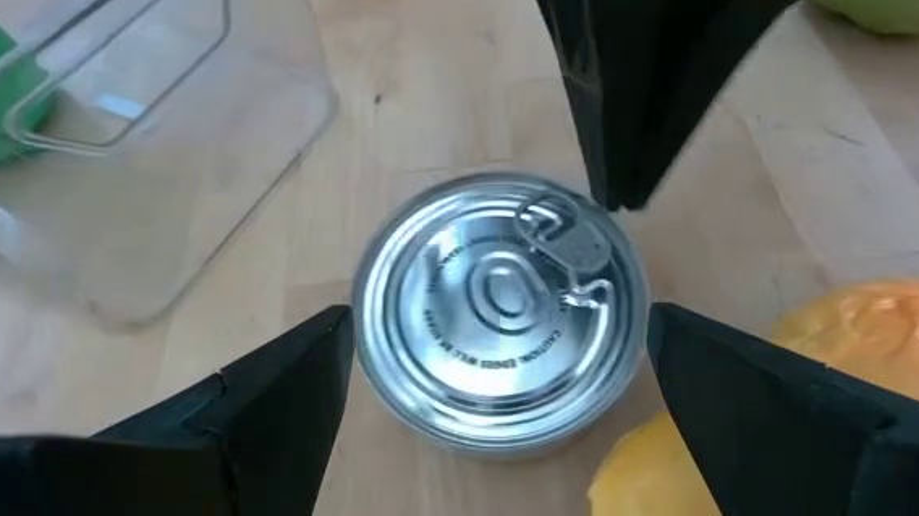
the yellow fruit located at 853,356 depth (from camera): 0.11 m
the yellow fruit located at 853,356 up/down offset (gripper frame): down 0.01 m
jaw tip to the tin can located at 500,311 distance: 0.04 m
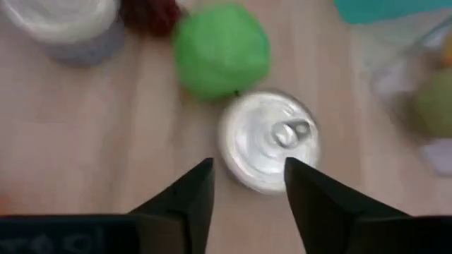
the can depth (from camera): 0.19 m
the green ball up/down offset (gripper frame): up 0.05 m
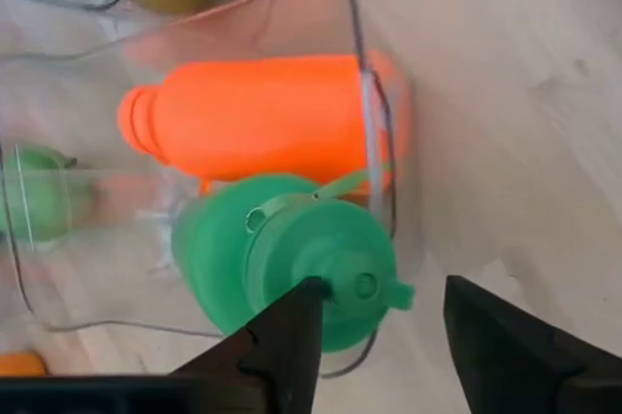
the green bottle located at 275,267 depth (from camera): 0.11 m
